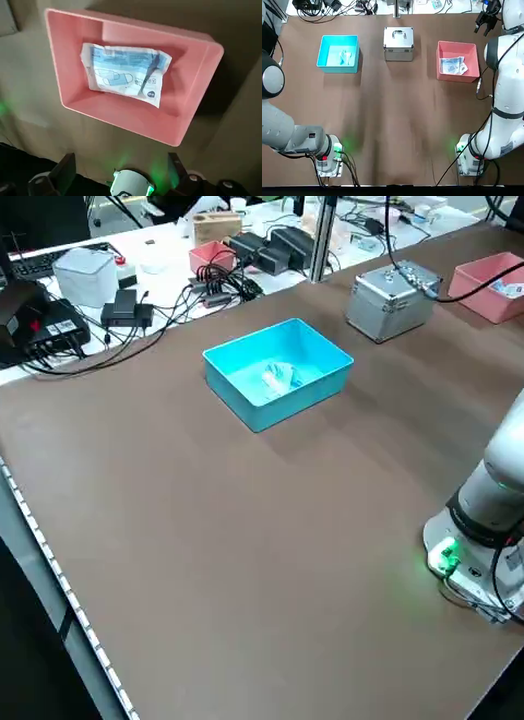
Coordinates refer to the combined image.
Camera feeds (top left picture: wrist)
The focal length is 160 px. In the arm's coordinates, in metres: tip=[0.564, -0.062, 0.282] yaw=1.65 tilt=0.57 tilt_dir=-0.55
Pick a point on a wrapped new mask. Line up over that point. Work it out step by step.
Wrapped new mask: at (125, 75)
Where the gripper would land: (167, 67)
Offset right in the picture ≈ -0.103 m
Offset up in the picture ≈ -0.034 m
Picture right, in the arm's axes = (cos(yaw), sin(yaw)) = (cos(1.65), sin(1.65)) = (-0.079, 0.997)
Picture up, in the arm's axes = (-sin(yaw), cos(yaw)) = (-0.997, -0.079)
Move = offset right × picture right + offset up × picture up = -0.103 × (-0.079, 0.997) + (-0.034) × (-0.997, -0.079) = (0.042, -0.100) m
Goal = tip + move = (0.564, -0.062) + (0.042, -0.100) = (0.606, -0.162) m
Length of the move = √(0.042² + (-0.100)²) = 0.108 m
Lined up before moving (within 0.02 m)? 0.108 ≥ 0.02, so no
